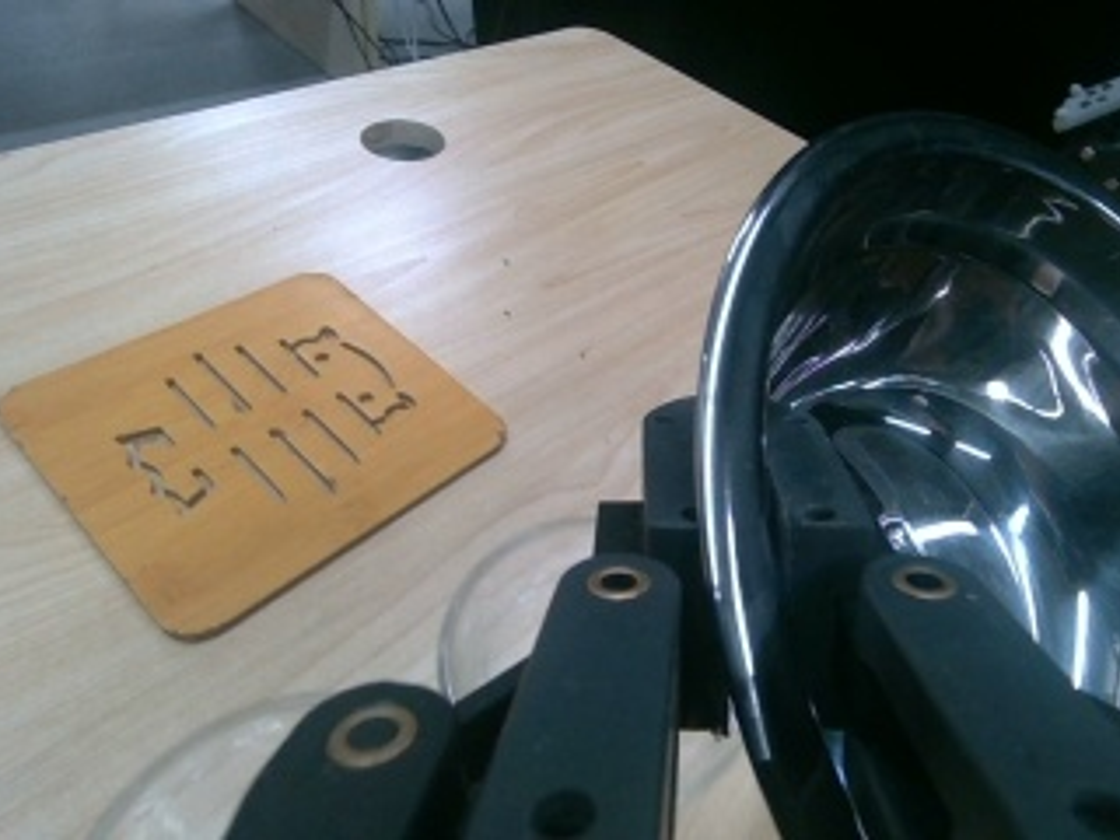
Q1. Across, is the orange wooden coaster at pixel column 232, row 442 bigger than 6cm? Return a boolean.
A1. true

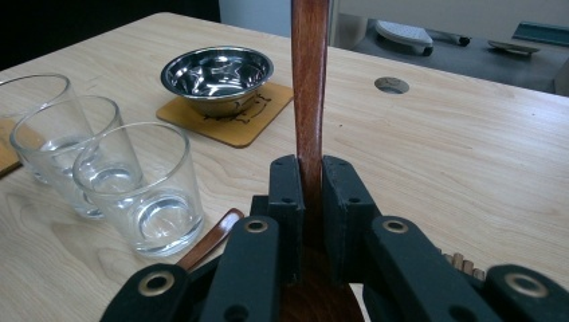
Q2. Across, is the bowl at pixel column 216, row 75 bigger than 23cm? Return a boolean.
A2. false

